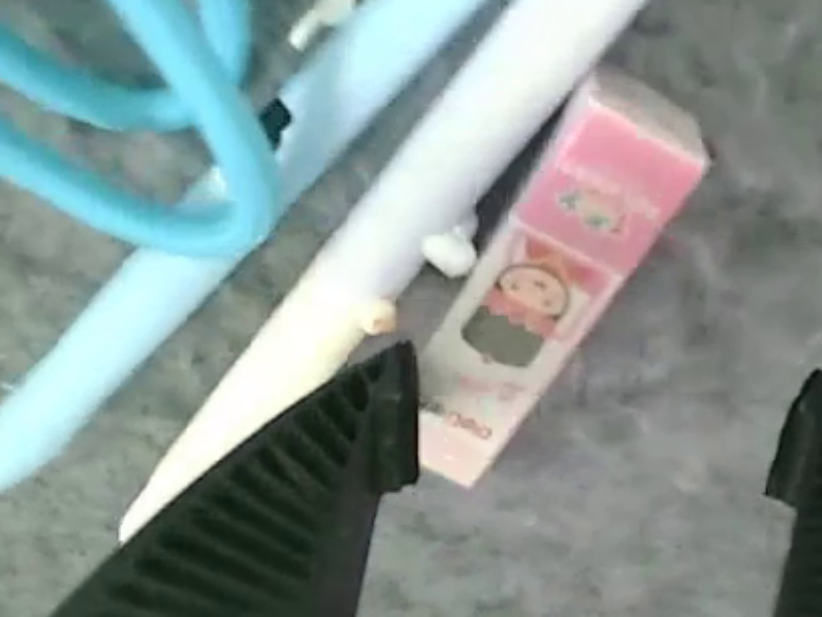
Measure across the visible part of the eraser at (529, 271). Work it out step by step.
Actual size: about 1.9 cm
Opposite edges: (487, 241), (597, 319)
Size in the image = sqrt((597 - 487)^2 + (319 - 241)^2) = 135 px
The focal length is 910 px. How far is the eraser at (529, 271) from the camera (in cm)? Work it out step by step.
Depth = focal length * actual size / size in the image = 910 * 1.9 / 135 = 12.8 cm
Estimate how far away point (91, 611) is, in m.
0.081
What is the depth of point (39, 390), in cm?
13.7
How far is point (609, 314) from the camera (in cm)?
13.4
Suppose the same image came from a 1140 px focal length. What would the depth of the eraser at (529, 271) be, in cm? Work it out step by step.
Depth = focal length * actual size / size in the image = 1140 * 1.9 / 135 = 16.0 cm
